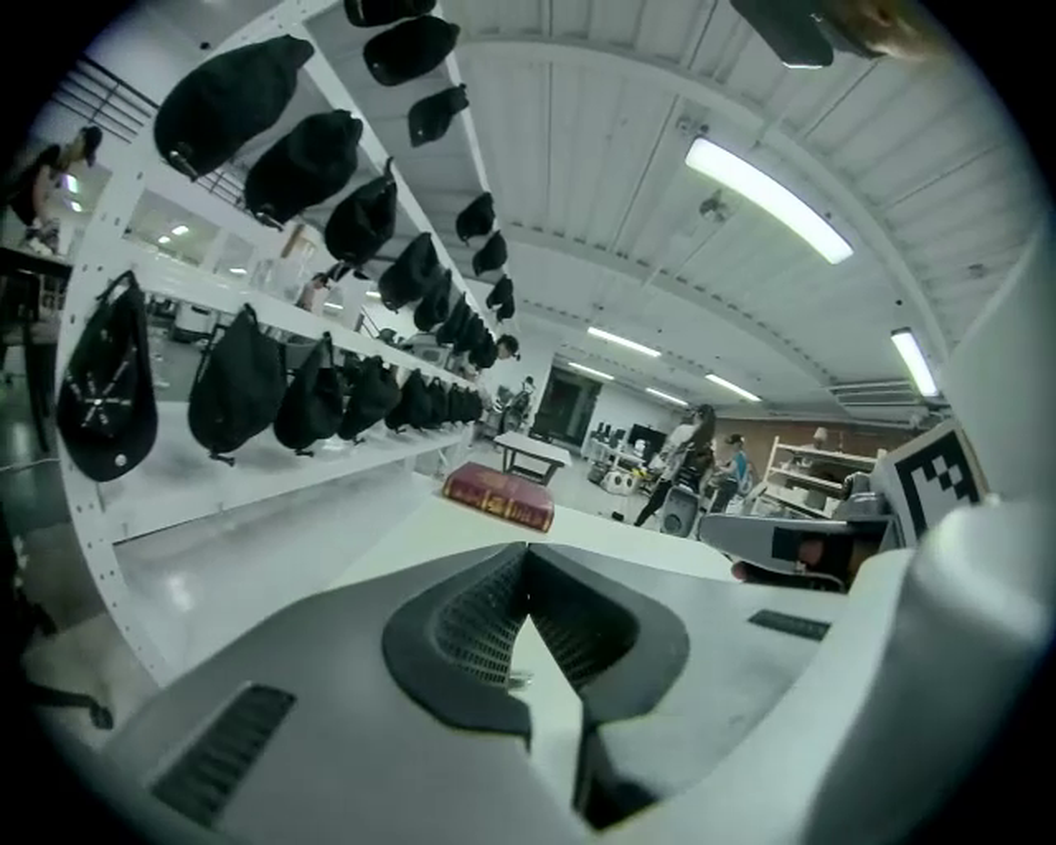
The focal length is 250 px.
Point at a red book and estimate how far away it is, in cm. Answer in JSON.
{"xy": [518, 500], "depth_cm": 46.4}
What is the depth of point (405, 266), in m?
0.587
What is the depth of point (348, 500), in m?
1.236
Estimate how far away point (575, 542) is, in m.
0.462
